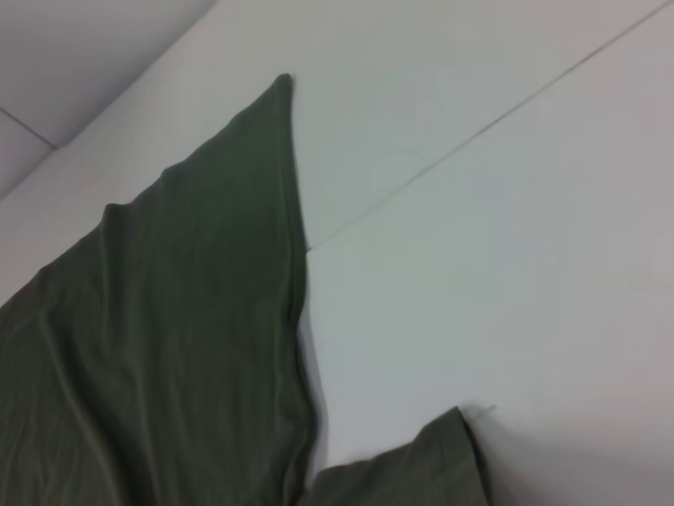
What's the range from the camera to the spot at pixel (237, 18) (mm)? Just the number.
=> 806
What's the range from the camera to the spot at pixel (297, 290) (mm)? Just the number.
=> 423
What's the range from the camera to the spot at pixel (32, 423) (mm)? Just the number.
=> 564
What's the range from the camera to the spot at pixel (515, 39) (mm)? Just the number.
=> 421
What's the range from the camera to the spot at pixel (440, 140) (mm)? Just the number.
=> 413
